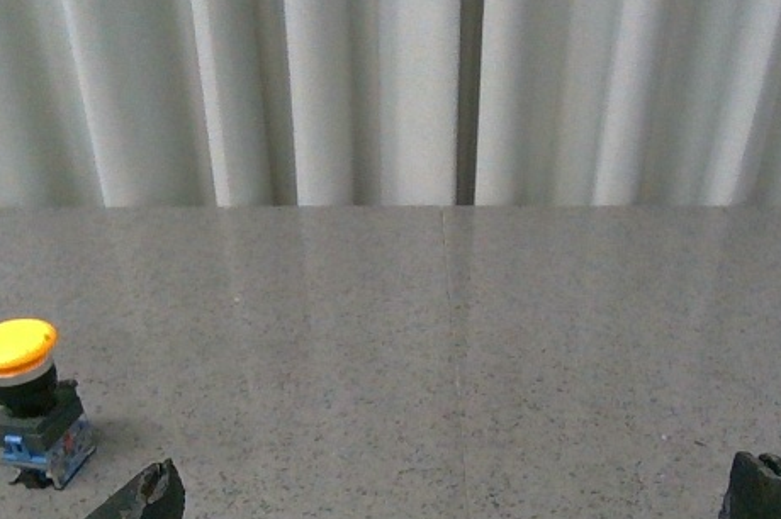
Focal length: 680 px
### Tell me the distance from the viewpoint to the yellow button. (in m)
0.294

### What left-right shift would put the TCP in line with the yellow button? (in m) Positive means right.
-0.168

